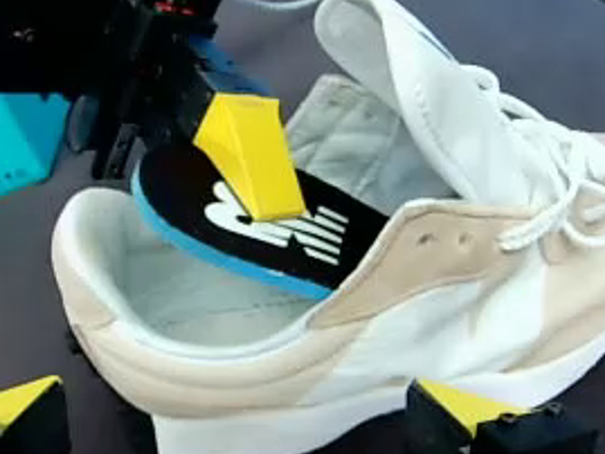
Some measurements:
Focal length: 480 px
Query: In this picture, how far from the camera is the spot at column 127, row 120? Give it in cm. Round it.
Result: 19 cm
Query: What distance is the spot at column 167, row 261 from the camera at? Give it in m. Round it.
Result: 0.18 m
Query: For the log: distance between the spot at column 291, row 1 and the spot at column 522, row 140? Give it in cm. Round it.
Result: 52 cm
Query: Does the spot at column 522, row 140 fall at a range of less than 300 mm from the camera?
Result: Yes
